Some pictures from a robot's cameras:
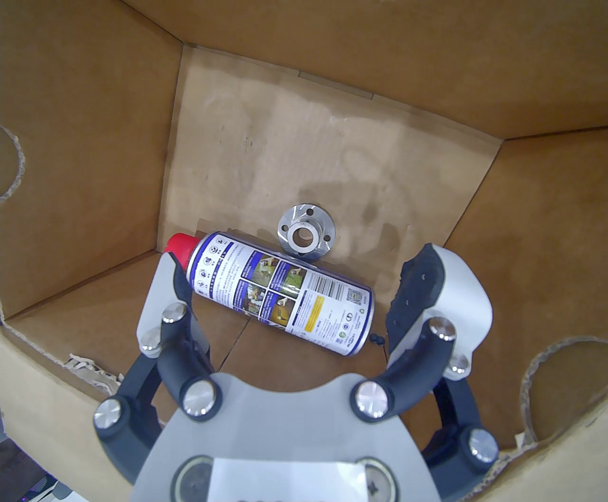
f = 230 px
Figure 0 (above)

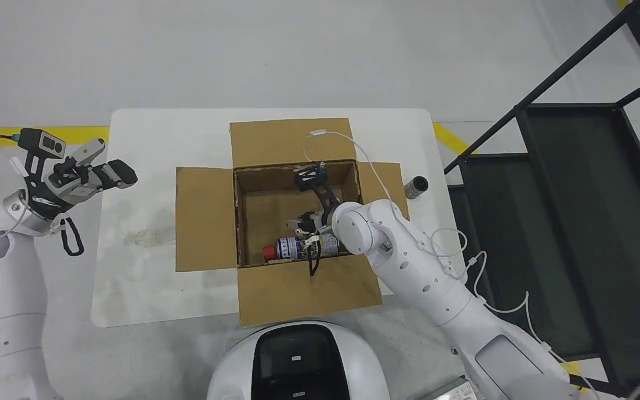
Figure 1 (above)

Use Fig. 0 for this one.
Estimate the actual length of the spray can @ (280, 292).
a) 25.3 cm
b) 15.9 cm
b
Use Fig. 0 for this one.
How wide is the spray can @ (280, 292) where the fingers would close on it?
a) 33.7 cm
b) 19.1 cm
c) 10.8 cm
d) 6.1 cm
d
